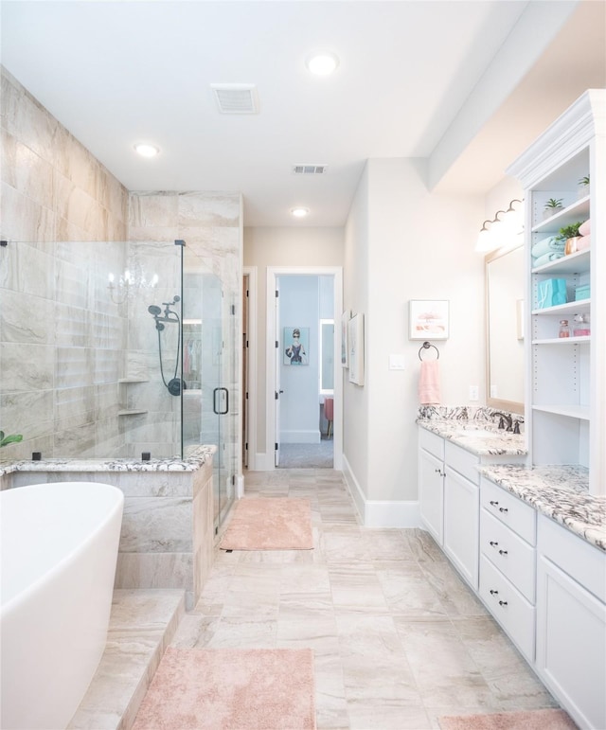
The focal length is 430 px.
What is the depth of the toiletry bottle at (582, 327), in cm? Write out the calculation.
Edge pixels: (580, 314), (580, 337)
True span ~ 10.2 cm
Apparent span = 337 - 314 = 23 px
Depth = focal length * true span / apparent span = 430 * 10.2 / 23 = 190.7 cm
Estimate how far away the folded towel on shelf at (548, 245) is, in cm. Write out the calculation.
Edge pixels: (531, 249), (565, 243)
True span ~ 15.8 cm
Apparent span = sqrt((565 - 531)**2 + (249 - 243)**2) = 35 px
Depth = focal length * true span / apparent span = 430 * 15.8 / 35 = 194.1 cm
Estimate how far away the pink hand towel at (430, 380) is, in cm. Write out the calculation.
Edge pixels: (427, 359), (429, 405)
True span ~ 33.6 cm
Apparent span = sqrt((429 - 427)**2 + (405 - 359)**2) = 46 px
Depth = focal length * true span / apparent span = 430 * 33.6 / 46 = 314.1 cm
